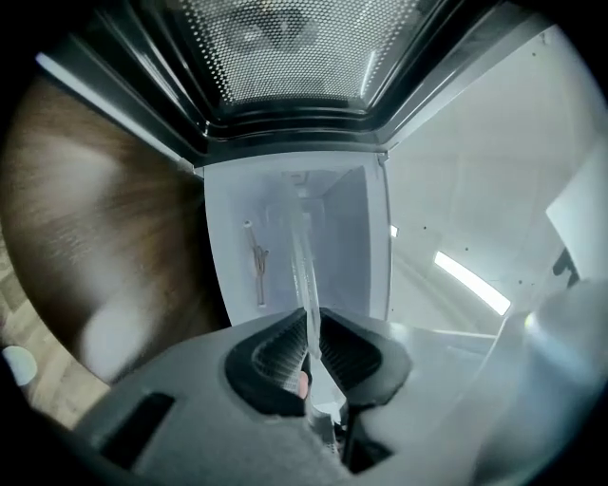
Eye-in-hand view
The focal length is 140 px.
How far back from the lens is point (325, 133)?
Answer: Roughly 12.2 centimeters
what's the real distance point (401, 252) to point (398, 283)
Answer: Roughly 85.7 centimeters
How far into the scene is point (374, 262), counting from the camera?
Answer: Roughly 18.3 centimeters
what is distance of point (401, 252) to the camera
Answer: Roughly 343.3 centimeters
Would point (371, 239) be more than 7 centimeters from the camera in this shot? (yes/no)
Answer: Yes
